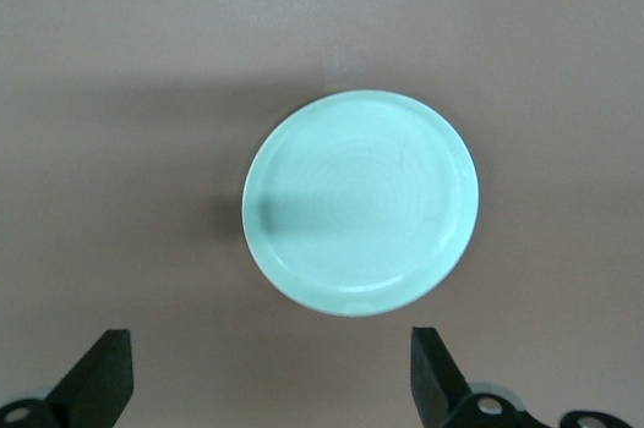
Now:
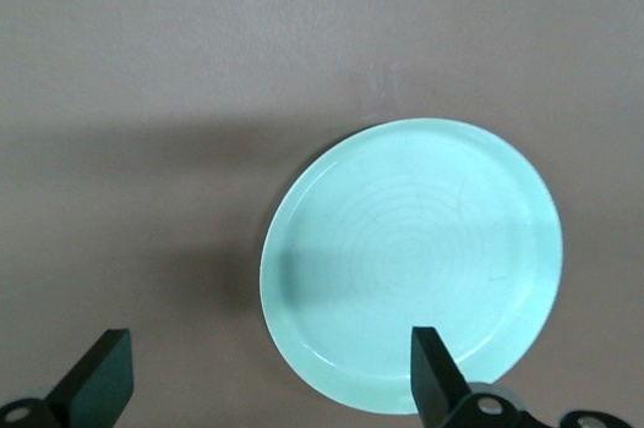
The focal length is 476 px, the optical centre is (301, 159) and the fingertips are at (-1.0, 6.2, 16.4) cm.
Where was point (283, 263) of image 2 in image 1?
[262, 198]
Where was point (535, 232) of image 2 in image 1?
[460, 183]
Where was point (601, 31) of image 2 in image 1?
[523, 26]
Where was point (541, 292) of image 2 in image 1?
[461, 232]
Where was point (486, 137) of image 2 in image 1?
[425, 109]
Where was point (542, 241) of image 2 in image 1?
[465, 191]
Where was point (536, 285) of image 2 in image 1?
[458, 226]
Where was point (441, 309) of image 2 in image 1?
[384, 240]
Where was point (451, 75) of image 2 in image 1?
[399, 57]
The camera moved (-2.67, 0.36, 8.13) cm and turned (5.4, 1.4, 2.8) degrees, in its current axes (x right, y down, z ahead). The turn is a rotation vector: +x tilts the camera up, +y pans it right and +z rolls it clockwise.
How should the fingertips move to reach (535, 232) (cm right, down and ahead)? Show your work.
Same point in image 1: (460, 183)
Lens distortion: small
With the camera's turn undone = (460, 183) rotated by (-5.4, -1.4, -2.8) degrees = (451, 220)
Shift in x = 451 - 535 = -84 px
Pixels from centre = 451 - 301 = 150 px
Depth = (focal length * move right - pixels from centre * move ahead) / shift = (476 * (-2.67) - 150 * 8.13) / (-84) = (-1270.92 - 1219.5) / (-84) = -2490.42 / (-84) = 29.6 cm
Right of the camera ~ 14.7 cm
Down from the camera ~ 4.6 cm
From the fingertips = (right, down, depth) - fingertips = (14.7, 4.6, 29.6) - (-1.0, 6.2, 16.4) = (15.7, -1.6, 13.2) cm
Would the fingertips close on that exact spot? no
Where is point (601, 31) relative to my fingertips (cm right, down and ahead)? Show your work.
Same point in image 1: (523, 26)
Lens distortion: small
With the camera's turn undone = (523, 26) rotated by (-5.4, -1.4, -2.8) degrees = (499, 64)
Shift in x = 499 - 601 = -102 px
Pixels from centre = 499 - 301 = 198 px
Depth = (focal length * move right - pixels from centre * move ahead) / shift = (476 * (-2.67) - 198 * 8.13) / (-102) = (-1270.92 - 1609.74) / (-102) = -2880.66 / (-102) = 28.2 cm
Right of the camera ~ 18.0 cm
Down from the camera ~ -7.7 cm
From the fingertips = (right, down, depth) - fingertips = (18.0, -7.7, 28.2) - (-1.0, 6.2, 16.4) = (19.0, -13.9, 11.8) cm
Would the fingertips close on that exact spot? no
